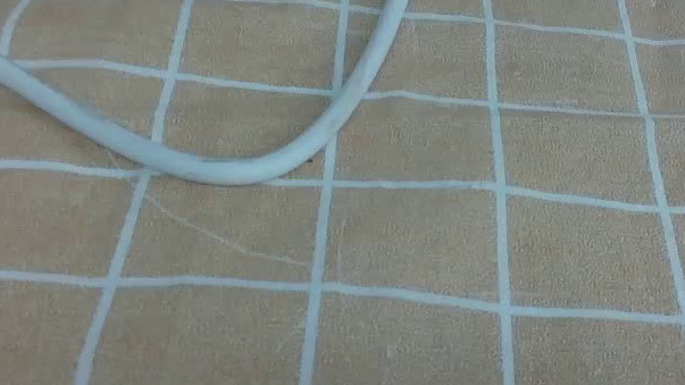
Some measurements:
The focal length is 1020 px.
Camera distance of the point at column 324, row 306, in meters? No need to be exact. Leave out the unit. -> 0.26
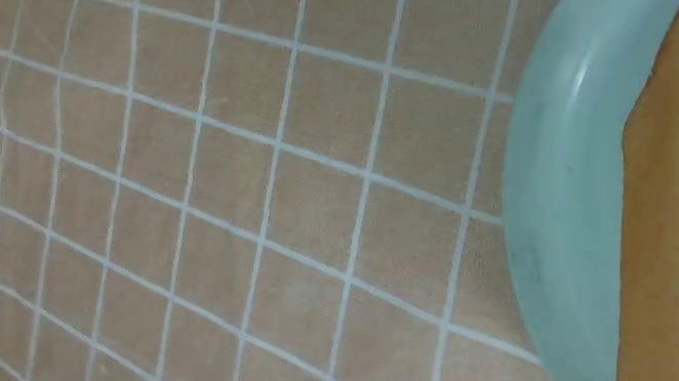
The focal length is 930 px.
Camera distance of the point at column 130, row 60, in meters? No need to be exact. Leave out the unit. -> 0.45
